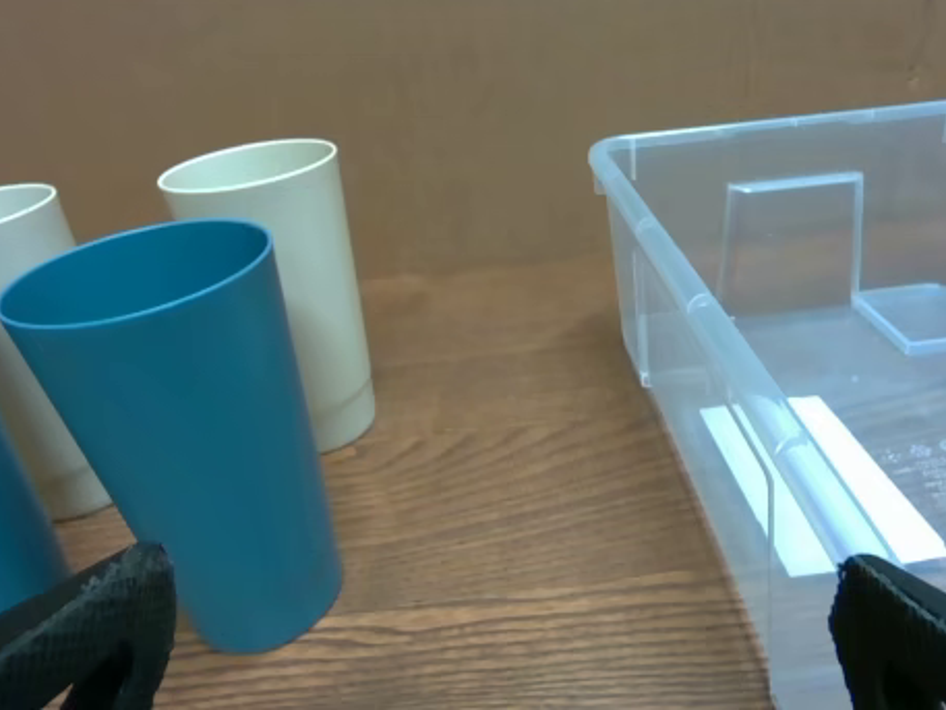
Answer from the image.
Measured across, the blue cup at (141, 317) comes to 0.08 meters.
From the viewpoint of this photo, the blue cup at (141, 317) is 0.20 meters away.
